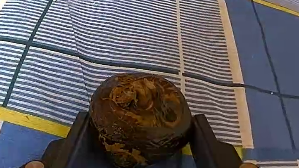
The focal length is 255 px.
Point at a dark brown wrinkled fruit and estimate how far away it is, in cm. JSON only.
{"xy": [140, 121], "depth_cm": 10.1}
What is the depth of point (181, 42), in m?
0.17
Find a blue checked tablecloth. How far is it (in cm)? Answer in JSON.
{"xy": [126, 11], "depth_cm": 18.2}
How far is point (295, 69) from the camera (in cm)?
18.0
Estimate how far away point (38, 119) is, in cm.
11.7
